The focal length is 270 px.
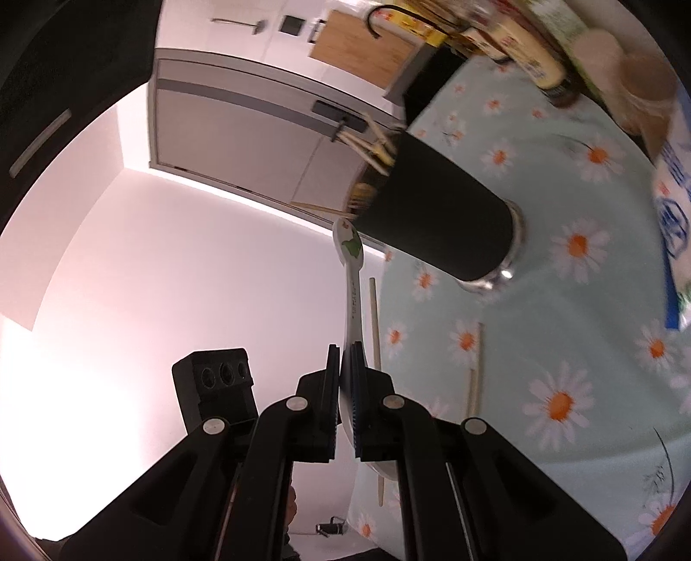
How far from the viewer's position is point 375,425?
7.1 centimetres

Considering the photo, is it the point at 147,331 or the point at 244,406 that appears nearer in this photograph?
the point at 244,406

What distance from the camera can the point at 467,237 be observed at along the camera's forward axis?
0.721 feet

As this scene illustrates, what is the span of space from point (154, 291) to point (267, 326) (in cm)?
70.9

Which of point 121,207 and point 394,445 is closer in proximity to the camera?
point 394,445

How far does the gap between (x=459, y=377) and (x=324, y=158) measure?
1.352 metres

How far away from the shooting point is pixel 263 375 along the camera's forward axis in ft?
4.463

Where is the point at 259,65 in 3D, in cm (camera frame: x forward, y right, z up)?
(84.0, -37.3, 99.8)

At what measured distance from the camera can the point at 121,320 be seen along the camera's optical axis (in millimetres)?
1092

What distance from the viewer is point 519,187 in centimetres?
24.2

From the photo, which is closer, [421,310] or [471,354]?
[471,354]

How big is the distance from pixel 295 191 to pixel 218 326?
0.922 m

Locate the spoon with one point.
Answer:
[351, 276]

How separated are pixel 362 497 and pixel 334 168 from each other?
1448mm

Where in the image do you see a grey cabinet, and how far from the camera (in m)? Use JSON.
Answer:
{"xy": [242, 129], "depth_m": 1.173}

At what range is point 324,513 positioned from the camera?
1.095 meters

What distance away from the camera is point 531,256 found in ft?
0.692

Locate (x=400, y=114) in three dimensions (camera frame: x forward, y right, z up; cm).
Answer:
(79.2, 20.8, 61.8)

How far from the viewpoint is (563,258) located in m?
0.174
